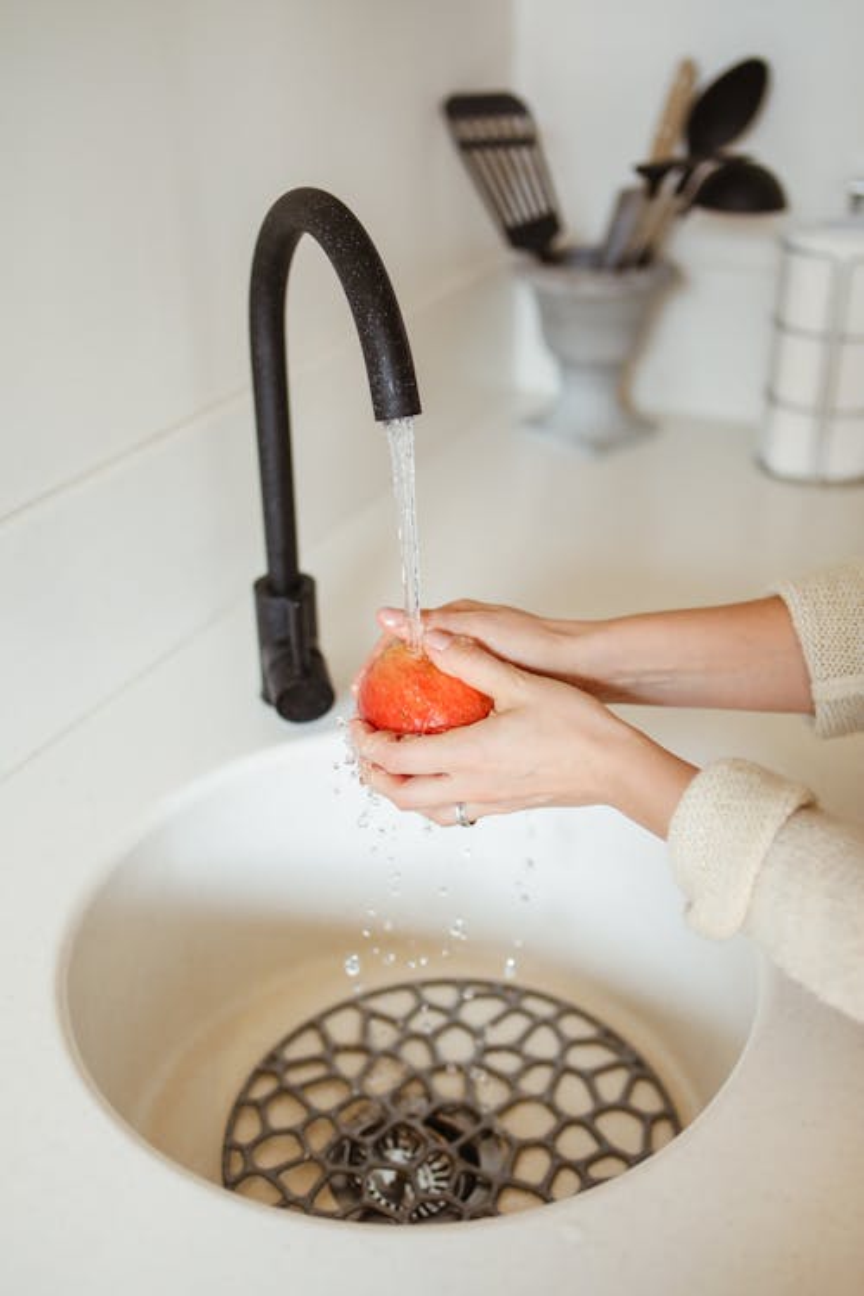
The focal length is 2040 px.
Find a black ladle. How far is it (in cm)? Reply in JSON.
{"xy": [714, 196], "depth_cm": 165.9}
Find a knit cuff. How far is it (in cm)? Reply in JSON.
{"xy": [728, 840], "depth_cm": 115.0}
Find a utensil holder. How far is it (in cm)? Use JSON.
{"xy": [595, 344], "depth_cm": 177.0}
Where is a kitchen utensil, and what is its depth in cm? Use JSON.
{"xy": [659, 151], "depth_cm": 173.0}
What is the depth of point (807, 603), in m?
1.321
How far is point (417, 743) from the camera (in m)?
1.242
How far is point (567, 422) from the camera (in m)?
1.842
